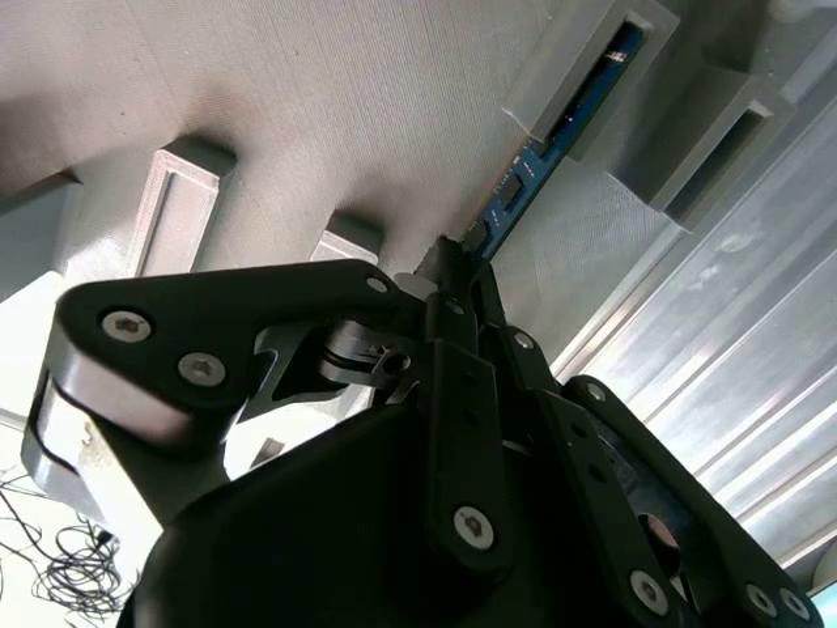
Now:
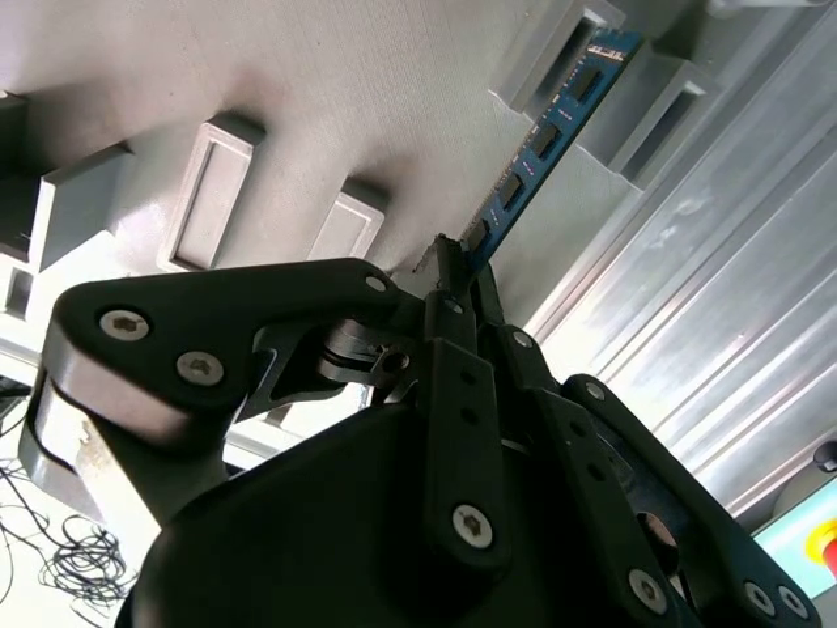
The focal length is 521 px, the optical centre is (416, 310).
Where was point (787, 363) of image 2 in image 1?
out of view
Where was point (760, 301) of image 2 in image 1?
[812, 347]
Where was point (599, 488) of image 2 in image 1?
on the gripper
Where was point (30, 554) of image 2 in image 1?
[23, 566]
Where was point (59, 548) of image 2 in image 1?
[52, 562]
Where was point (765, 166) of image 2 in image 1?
[828, 196]
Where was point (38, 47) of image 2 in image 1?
out of view
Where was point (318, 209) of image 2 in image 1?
[301, 248]
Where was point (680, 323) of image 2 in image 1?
[719, 372]
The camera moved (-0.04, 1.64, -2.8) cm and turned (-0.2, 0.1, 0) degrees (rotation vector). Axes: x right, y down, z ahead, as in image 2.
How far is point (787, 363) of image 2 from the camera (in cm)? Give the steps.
In image 1: out of view, so can't triangulate
Depth ~ 22.8 cm
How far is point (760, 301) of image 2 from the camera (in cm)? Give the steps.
In image 1: (812, 347)
Lens distortion: small
With the camera's turn undone = (812, 347) rotated by (0.2, -0.1, 0) degrees = (810, 345)
Parallax in x = 810 - 760 = 50 px
Pixels from centre = 810 - 416 = 394 px
Depth = (focal length * move right - pixels from centre * move ahead) / parallax = (521 * (-0.04) - 394 * (-2.8)) / 50 = (-20.84 - (-1103.2)) / 50 = 1082.36 / 50 = 21.6 cm
